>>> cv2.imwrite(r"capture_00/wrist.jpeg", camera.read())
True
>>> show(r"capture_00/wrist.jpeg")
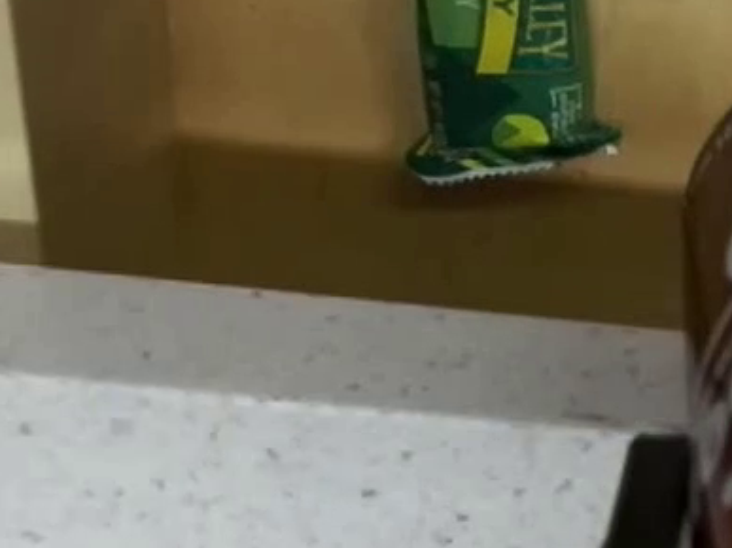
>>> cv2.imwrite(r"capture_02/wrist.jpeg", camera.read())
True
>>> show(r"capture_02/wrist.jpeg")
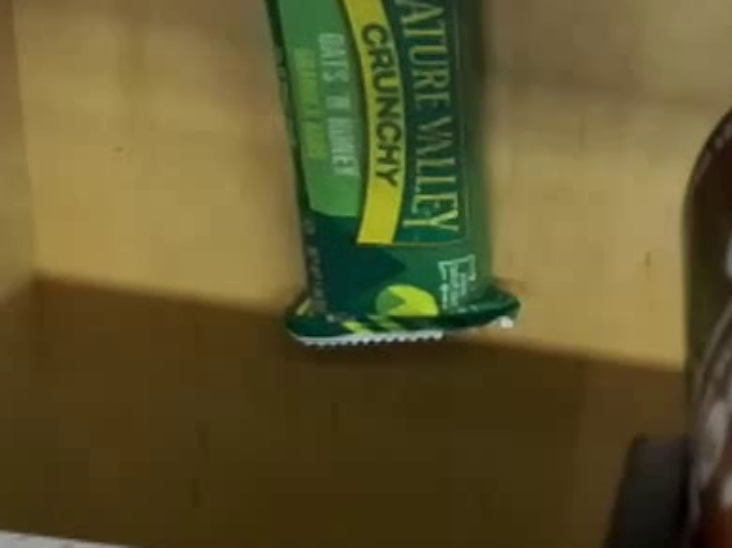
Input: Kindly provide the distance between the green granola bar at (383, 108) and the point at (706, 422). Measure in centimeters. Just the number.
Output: 16.3
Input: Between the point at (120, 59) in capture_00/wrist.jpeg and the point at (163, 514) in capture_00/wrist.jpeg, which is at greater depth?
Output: point at (120, 59) in capture_00/wrist.jpeg
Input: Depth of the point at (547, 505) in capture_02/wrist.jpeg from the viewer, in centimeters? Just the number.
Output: 37.2
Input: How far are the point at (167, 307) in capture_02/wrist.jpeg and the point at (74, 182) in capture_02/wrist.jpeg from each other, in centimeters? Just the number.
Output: 3.7
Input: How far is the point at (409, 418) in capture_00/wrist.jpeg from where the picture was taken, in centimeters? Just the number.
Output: 23.8
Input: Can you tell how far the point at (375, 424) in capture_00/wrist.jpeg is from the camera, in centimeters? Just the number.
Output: 23.9
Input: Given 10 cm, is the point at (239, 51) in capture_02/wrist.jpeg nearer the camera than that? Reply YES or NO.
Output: NO
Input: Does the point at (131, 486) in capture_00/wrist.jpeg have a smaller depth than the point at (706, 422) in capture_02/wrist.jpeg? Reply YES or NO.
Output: NO
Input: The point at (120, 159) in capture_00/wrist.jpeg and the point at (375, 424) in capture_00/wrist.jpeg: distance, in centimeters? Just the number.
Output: 13.8
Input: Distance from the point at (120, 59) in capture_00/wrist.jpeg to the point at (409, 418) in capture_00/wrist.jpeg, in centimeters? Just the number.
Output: 14.6
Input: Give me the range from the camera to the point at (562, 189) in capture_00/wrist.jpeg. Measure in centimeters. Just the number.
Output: 37.9
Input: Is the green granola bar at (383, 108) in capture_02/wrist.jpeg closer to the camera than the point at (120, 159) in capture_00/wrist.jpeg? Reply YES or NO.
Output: YES
